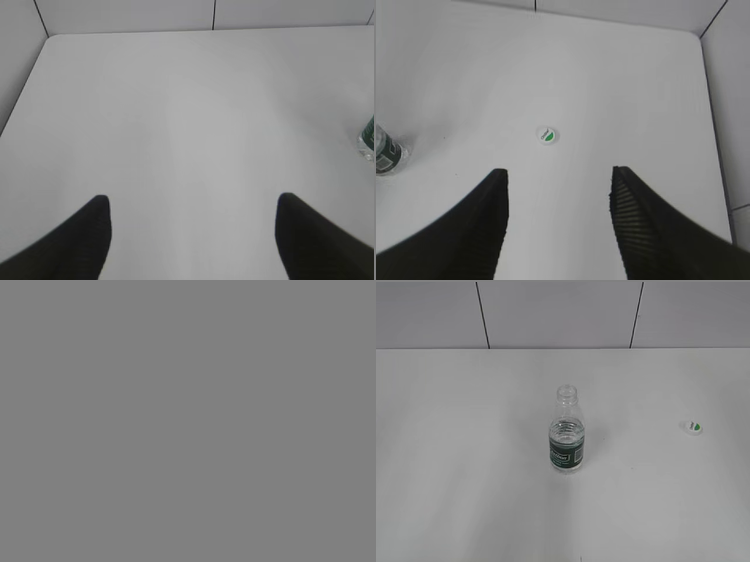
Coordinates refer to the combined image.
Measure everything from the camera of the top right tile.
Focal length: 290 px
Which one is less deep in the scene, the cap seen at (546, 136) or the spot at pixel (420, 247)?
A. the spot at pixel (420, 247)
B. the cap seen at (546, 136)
A
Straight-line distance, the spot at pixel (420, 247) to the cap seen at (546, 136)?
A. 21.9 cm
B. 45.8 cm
B
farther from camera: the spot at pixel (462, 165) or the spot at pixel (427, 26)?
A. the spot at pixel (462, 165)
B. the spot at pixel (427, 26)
B
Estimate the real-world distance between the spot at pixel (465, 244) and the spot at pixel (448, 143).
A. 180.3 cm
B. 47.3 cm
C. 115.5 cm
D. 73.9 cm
B
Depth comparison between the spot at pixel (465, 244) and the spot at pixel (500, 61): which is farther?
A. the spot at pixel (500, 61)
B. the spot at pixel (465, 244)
A
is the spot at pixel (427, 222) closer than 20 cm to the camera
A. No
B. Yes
A
